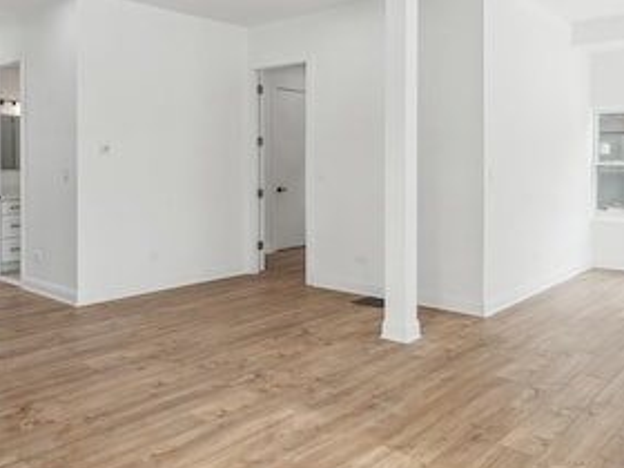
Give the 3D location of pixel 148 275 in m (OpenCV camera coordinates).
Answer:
(-1.63, 0.38, 6.07)

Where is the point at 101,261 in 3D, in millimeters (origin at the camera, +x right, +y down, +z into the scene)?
(-1949, 239, 5605)

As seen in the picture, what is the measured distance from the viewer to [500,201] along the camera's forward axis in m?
5.61

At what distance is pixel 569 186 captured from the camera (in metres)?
7.19

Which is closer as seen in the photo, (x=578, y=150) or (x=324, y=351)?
(x=324, y=351)

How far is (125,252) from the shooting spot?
583cm

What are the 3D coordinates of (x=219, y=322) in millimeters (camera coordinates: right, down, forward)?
(-772, 683, 5095)

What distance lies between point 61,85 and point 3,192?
225cm

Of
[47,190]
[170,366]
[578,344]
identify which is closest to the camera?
[170,366]

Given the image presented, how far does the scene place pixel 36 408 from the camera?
328cm

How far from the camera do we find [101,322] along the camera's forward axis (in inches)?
197

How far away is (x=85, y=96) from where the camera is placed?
5.34 metres

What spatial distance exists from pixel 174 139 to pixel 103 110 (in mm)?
896

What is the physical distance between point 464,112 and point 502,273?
4.74 ft

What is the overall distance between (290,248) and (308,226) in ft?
8.00

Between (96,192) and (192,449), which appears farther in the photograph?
(96,192)

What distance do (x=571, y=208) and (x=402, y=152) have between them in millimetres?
3546

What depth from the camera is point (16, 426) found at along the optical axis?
10.0ft

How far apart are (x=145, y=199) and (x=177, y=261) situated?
773 millimetres

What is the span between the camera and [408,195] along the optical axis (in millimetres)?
4544

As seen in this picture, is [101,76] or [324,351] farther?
[101,76]

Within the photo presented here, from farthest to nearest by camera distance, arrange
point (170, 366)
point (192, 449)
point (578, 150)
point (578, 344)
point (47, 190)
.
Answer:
point (578, 150)
point (47, 190)
point (578, 344)
point (170, 366)
point (192, 449)

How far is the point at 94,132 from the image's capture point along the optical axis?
5.45m
